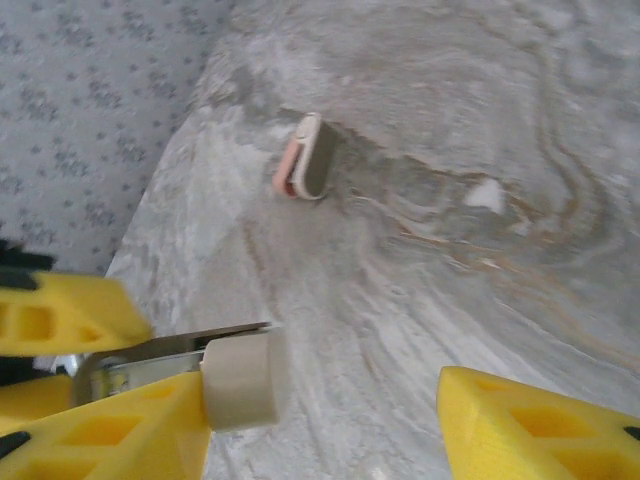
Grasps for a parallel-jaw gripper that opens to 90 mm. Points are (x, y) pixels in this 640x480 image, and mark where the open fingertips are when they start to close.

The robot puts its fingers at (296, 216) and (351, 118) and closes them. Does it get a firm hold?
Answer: Yes

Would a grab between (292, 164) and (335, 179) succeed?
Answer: Yes

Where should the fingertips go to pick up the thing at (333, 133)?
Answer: [[297, 208], [331, 117]]

